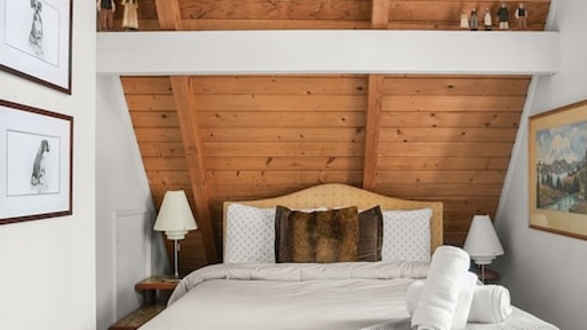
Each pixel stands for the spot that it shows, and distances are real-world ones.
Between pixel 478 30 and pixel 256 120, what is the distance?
150cm

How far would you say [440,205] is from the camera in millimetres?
3928

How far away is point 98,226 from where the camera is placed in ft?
11.1

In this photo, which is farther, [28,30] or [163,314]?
[163,314]

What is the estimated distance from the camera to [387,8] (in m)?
3.08

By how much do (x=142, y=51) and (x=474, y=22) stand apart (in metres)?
1.90

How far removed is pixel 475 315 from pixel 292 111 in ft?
6.41

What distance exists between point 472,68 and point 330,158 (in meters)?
1.24

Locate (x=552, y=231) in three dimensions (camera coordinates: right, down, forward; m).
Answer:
(1.48, 0.38, 3.06)

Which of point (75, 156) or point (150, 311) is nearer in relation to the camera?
point (75, 156)

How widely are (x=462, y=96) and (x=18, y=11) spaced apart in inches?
99.9

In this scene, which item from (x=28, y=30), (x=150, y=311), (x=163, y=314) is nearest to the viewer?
(x=28, y=30)

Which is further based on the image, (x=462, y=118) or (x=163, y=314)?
(x=462, y=118)

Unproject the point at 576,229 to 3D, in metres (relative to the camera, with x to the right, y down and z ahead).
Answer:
(1.46, 0.33, 2.77)

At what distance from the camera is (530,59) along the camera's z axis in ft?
10.1

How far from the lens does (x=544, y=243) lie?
3193mm

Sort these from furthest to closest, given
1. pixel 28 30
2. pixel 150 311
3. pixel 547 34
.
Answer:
pixel 150 311, pixel 547 34, pixel 28 30

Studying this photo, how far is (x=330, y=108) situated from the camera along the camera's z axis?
3.66m

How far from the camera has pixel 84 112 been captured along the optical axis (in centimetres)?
233

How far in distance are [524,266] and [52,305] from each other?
275 centimetres

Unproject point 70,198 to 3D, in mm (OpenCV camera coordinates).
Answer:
(-835, 127, 2179)

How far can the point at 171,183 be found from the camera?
4082mm

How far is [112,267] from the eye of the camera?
11.5ft
